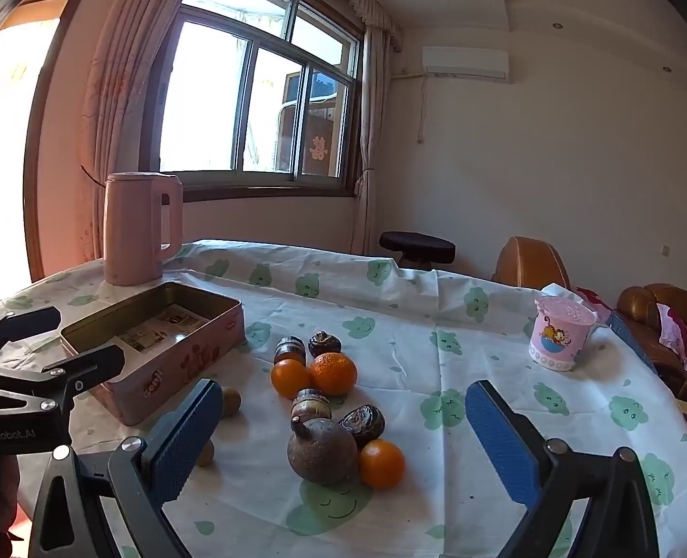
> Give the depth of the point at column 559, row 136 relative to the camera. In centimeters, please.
173.1 centimeters
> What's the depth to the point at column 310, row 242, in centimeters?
216.4 centimeters
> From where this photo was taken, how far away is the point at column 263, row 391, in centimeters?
26.2 centimeters
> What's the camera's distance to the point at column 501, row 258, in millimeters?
1754 millimeters
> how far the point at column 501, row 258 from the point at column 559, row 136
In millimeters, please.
1313 millimeters
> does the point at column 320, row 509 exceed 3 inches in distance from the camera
yep
